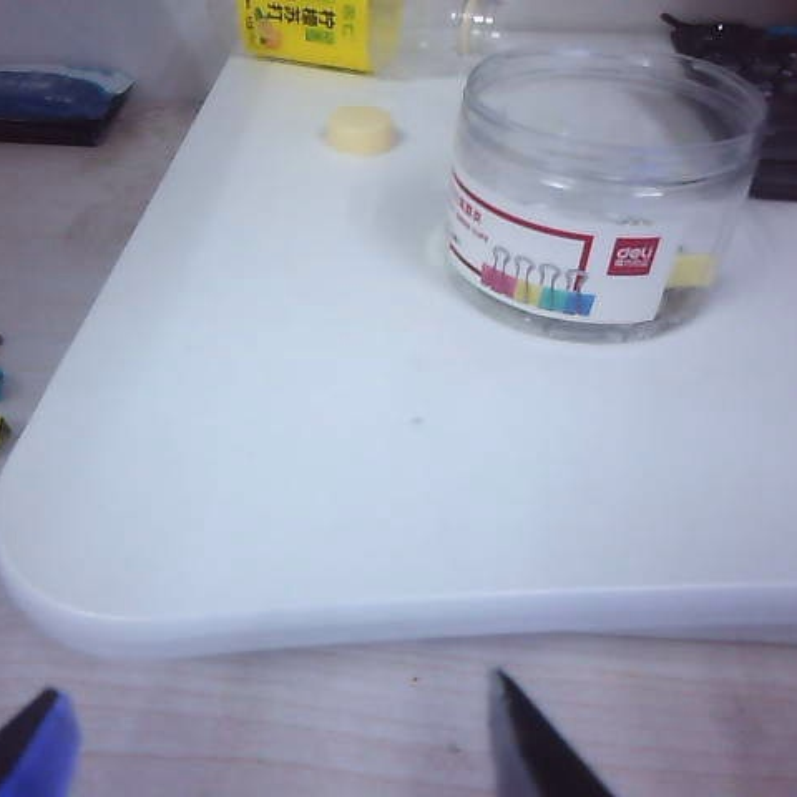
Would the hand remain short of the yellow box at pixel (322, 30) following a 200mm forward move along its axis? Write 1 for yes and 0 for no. 1
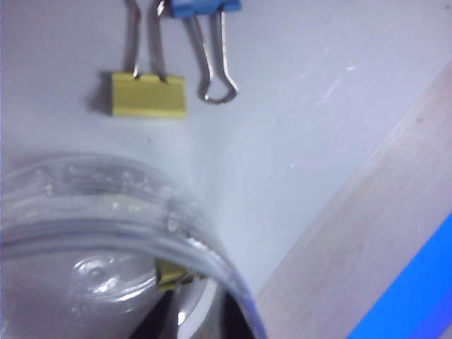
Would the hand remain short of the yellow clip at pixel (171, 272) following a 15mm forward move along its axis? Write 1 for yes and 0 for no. 1
